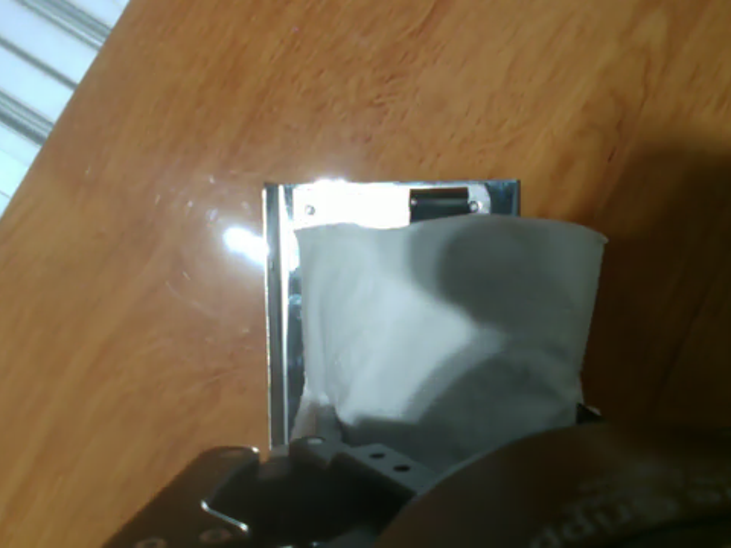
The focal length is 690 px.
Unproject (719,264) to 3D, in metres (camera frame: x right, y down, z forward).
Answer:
(0.144, -0.004, 0.289)

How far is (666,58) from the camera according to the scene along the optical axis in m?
0.285

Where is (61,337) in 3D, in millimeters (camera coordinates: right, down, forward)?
(-125, 26, 279)

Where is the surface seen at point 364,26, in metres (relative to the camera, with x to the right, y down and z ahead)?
(0.000, -0.100, 0.279)

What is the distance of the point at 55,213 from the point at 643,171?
0.240 m

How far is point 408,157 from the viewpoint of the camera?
282 millimetres

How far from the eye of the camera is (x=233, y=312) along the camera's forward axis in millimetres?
281

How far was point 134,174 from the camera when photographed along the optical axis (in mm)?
278

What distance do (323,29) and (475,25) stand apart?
61mm

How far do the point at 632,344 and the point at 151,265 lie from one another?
7.88 inches

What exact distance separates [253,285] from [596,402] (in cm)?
14.9

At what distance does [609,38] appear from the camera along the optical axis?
0.931 feet

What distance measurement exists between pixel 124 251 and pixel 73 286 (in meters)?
0.025

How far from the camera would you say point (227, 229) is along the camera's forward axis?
0.279 m

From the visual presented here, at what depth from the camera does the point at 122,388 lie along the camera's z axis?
280 mm

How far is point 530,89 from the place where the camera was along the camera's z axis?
11.15 inches

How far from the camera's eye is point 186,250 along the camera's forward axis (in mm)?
279

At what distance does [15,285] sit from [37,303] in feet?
0.037
